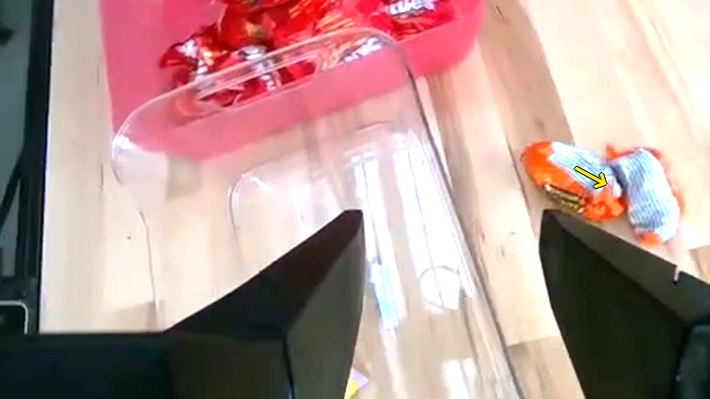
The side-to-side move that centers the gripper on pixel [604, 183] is 108 millimetres to the right.
